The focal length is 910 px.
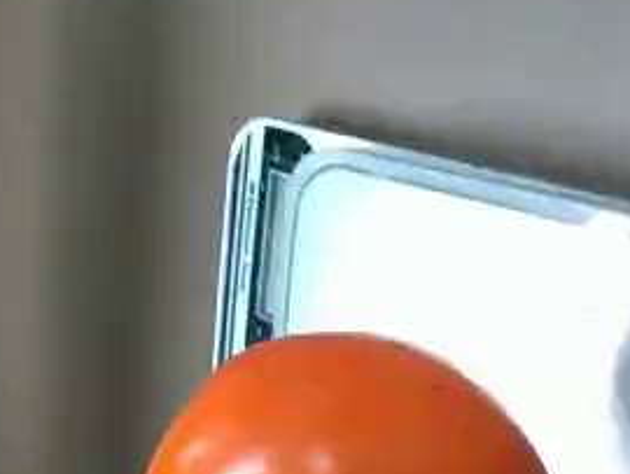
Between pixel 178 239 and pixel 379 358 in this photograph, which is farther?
pixel 178 239

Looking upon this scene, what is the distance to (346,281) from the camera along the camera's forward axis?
0.908 ft

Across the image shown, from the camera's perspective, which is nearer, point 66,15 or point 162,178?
point 162,178

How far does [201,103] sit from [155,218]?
2.41 inches

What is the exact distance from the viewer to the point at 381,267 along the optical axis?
26.5 centimetres

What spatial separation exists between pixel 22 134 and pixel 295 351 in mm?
388

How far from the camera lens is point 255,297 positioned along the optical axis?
33.1 cm

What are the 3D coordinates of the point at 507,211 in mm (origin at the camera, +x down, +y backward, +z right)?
(-6, -232, 50)

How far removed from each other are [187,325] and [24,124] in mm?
164

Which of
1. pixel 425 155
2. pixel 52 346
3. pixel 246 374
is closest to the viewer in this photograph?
pixel 246 374

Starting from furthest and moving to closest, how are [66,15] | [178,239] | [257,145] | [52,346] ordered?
1. [52,346]
2. [66,15]
3. [178,239]
4. [257,145]

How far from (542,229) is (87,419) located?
326 mm

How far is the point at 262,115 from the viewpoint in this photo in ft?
1.18

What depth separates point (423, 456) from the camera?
131mm

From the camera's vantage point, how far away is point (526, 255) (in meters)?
0.23

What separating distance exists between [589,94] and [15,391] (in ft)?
1.32

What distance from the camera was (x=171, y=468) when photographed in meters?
0.14

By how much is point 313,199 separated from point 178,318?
14.8 cm

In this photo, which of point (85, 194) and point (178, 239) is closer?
point (178, 239)

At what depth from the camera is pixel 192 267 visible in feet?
1.31

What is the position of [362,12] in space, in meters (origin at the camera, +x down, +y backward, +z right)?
(-0.075, -0.316, 0.017)

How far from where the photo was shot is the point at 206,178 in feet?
1.27

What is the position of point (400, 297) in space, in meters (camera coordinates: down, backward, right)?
(0.018, -0.260, 0.025)
